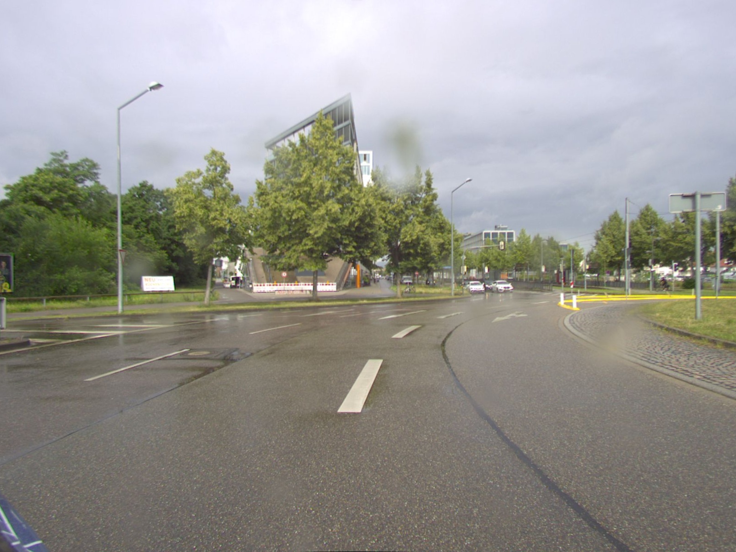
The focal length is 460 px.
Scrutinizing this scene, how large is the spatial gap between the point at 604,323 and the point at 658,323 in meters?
1.44

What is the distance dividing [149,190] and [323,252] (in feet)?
185

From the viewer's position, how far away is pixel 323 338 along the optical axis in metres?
11.4

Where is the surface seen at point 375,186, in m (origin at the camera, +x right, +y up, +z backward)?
(0.61, 7.35, -38.93)

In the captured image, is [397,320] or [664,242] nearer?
[397,320]

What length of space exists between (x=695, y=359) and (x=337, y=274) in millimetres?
58719

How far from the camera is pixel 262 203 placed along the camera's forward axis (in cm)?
2980

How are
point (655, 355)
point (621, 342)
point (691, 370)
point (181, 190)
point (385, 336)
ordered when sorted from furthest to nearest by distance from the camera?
point (181, 190)
point (385, 336)
point (621, 342)
point (655, 355)
point (691, 370)

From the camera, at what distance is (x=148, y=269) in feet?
191

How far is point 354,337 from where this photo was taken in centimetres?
1128

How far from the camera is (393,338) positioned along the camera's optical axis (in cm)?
1095

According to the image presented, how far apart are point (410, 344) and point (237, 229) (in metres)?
18.3

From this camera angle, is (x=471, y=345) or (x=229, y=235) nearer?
(x=471, y=345)

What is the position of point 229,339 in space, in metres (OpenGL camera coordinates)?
(-3.48, -1.55, -11.50)

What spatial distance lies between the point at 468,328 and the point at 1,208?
4866 cm

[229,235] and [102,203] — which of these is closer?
[229,235]

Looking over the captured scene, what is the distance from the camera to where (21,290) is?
3262 centimetres

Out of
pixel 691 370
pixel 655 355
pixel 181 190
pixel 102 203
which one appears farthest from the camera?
pixel 102 203

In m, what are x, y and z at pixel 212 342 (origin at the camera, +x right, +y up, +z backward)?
(-3.80, -1.58, -11.13)

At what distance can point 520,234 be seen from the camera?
66.5 metres

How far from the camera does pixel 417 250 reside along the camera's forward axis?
119 ft

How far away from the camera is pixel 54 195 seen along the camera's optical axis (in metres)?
43.4

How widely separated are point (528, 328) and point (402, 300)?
74.6 ft
